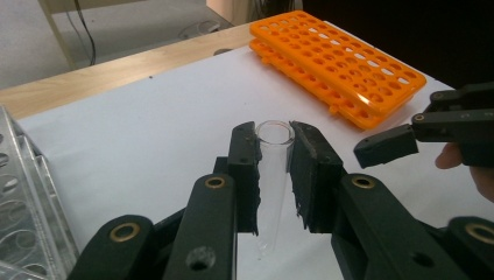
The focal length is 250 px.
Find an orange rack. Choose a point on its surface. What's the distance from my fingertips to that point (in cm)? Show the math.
Where the fingertips would meet: at (268, 156), depth: about 11.4 cm
Orange rack: at (355, 78), depth: about 32.0 cm
Forward = object depth - fingertip depth = 32.0 - 11.4 = 20.6 cm
Right of the fingertips: about 12.9 cm
Down from the fingertips: about -8.5 cm
Straight-line distance = sqrt(forward^2 + right^2 + down^2) = sqrt(20.6^2 + 12.9^2 + (-8.5)^2) = 25.7 cm
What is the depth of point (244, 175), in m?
0.081
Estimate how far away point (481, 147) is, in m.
0.158
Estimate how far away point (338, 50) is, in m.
0.363
